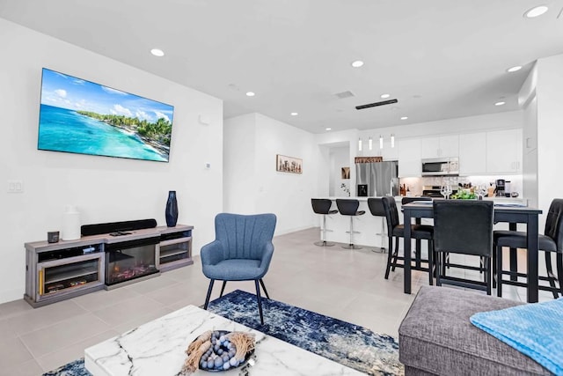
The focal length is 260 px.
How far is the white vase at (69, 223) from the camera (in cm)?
284.2
